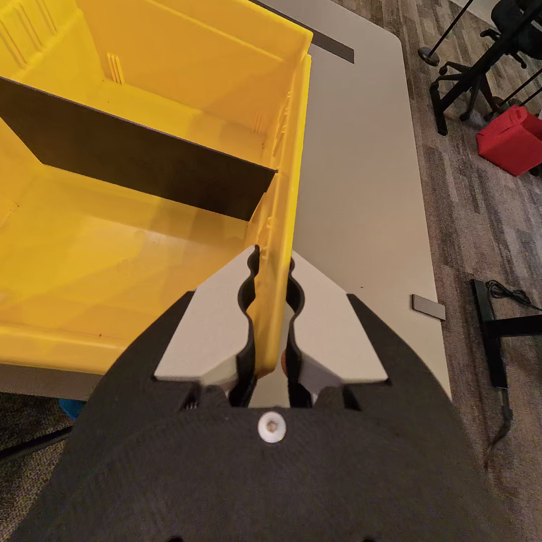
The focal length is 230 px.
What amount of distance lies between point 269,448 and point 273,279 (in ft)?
0.259

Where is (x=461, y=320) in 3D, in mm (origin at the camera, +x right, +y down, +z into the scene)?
(1017, 264, 1213)

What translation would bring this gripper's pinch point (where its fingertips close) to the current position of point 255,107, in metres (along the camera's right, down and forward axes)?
(-0.017, -0.170, 0.104)

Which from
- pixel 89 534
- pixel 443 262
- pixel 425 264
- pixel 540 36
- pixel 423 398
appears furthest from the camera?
pixel 540 36

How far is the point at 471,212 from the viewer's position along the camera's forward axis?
1.569m

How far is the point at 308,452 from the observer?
46 millimetres

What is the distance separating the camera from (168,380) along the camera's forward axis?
0.063 m

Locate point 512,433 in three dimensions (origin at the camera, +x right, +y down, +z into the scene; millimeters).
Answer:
(1136, 765, 1071)

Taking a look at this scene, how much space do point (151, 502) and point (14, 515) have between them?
982 mm

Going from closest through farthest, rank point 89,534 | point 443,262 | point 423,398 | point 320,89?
1. point 89,534
2. point 423,398
3. point 320,89
4. point 443,262

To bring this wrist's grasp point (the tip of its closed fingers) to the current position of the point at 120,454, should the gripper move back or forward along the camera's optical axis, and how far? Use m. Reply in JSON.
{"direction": "back", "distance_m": 0.107}

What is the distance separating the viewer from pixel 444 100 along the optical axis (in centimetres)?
182.5

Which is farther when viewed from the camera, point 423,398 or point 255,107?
point 255,107

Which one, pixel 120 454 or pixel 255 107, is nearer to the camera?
pixel 120 454

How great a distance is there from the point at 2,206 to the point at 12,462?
0.838 m

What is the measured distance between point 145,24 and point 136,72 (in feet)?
0.149

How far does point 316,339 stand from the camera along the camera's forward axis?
7.4 centimetres

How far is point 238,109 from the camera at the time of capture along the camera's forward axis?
261 millimetres

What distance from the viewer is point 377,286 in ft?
0.844

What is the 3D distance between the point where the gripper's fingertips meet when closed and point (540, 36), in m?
2.847

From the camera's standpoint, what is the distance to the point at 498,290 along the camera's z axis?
4.472ft

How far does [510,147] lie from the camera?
1749 mm

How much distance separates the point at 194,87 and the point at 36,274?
233 millimetres

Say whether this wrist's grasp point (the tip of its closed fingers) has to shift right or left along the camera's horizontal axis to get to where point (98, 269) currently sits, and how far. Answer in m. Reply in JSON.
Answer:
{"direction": "left", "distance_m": 0.137}

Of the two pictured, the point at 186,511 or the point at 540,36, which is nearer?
the point at 186,511

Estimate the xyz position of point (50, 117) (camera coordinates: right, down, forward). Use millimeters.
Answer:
(-147, -102, 152)

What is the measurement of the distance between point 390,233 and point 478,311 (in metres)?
1.399
